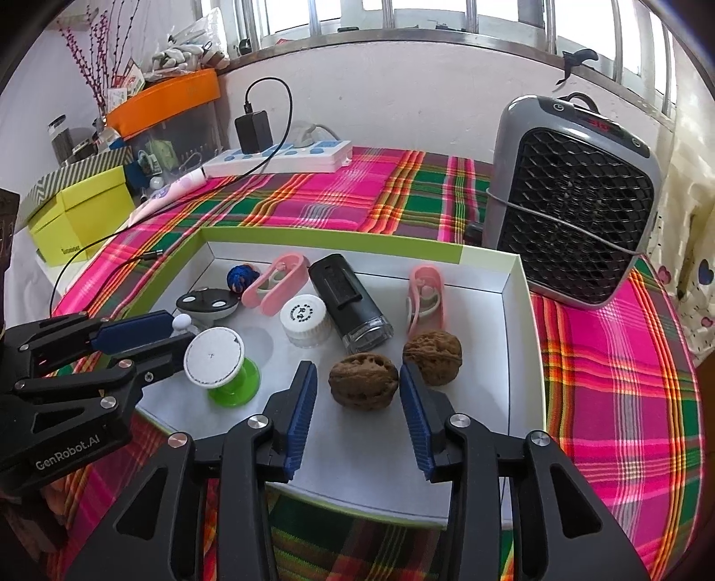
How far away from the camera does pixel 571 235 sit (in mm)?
123

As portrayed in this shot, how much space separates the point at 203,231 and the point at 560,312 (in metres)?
0.283

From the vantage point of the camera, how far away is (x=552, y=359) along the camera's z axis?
0.441ft

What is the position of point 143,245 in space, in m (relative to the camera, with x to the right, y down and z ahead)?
(-0.268, -0.068, 0.267)

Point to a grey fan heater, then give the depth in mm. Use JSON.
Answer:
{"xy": [576, 200], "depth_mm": 110}

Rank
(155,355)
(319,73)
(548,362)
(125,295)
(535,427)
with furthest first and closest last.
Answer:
1. (319,73)
2. (125,295)
3. (548,362)
4. (155,355)
5. (535,427)

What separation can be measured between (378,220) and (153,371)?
0.212 meters

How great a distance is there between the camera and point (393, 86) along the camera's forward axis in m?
0.365

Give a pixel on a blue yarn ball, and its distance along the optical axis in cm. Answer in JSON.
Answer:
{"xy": [242, 274], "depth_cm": 17.9}

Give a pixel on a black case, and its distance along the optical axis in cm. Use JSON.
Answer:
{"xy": [349, 300], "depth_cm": 14.8}

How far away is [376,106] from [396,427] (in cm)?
49.2

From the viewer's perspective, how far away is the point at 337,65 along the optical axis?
0.358 meters

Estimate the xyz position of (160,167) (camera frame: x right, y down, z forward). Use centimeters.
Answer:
(-39.7, -26.8, 40.6)

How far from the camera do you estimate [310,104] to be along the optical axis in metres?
0.430

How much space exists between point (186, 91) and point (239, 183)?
26.8 centimetres

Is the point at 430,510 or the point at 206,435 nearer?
the point at 430,510

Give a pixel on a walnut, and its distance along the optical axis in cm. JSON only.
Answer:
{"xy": [362, 385], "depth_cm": 11.5}

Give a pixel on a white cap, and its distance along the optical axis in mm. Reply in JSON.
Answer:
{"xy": [304, 319], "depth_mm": 147}

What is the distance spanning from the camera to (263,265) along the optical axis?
0.205m

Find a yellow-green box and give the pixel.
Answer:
[75,210]

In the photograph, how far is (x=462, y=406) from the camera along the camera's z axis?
4.92 inches

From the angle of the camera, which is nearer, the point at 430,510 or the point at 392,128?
the point at 430,510

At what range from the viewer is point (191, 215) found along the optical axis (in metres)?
0.299
